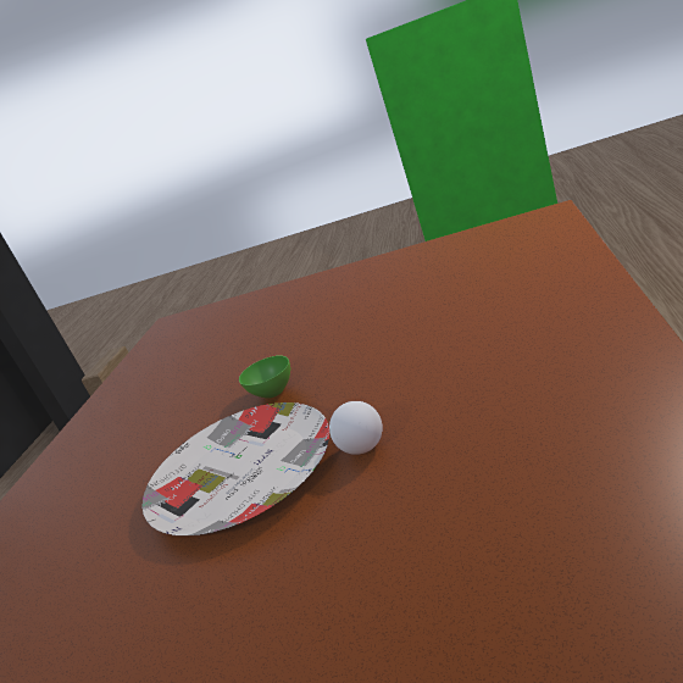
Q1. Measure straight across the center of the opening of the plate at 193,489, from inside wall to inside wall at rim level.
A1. 26.4 cm

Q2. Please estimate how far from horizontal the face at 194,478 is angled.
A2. 0 degrees

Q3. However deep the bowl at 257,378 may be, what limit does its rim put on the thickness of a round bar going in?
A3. 8.4 cm

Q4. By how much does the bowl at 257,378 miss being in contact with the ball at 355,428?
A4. 19.4 cm

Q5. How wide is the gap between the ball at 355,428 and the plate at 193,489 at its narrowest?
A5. 1.0 cm

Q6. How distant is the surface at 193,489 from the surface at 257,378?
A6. 25.3 cm

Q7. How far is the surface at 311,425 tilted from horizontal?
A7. 21 degrees

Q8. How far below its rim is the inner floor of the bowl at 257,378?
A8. 3.9 cm

